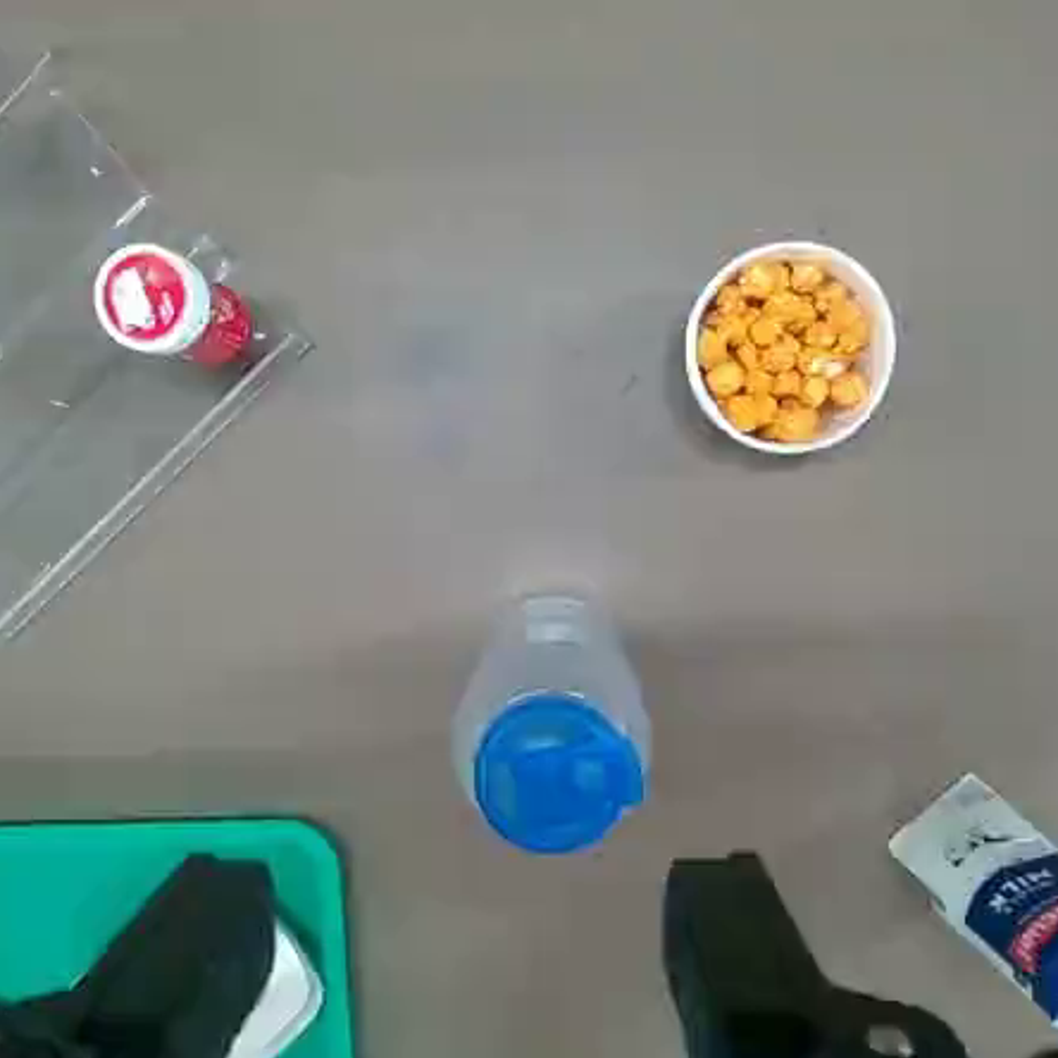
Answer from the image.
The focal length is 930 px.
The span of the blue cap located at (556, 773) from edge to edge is 62 millimetres.
